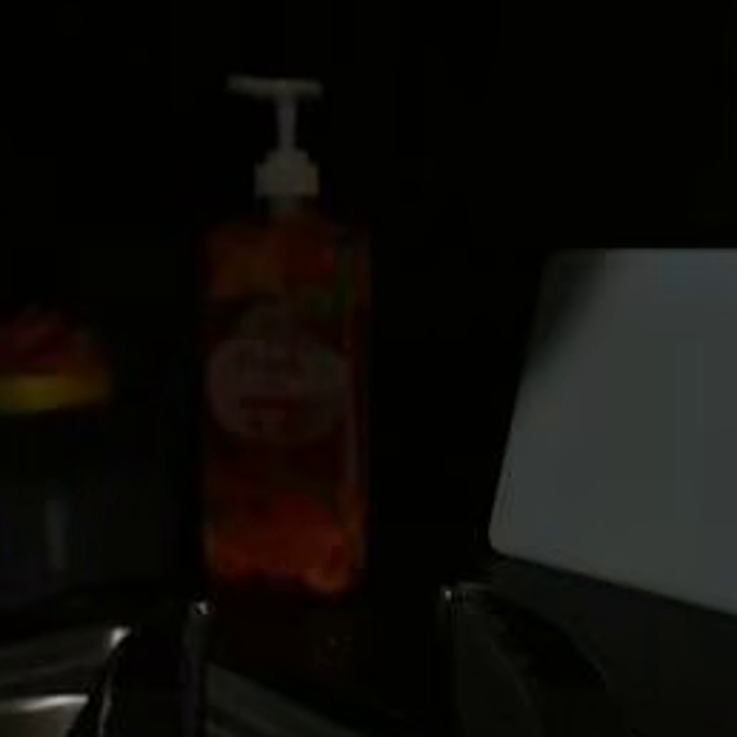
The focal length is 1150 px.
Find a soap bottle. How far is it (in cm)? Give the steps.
Pixel: (287, 275)
Edge pixels: (283, 586), (289, 81)
Apparent size = sqrt((289 - 283)^2 + (586 - 81)^2) = 505 px
Actual size ≈ 27.5 cm
Distance = focal length * actual size / apparent size = 1150 * 27.5 / 505 = 62.6 cm
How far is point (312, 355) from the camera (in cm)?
61.9
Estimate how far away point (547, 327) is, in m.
0.72
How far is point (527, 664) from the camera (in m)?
0.09
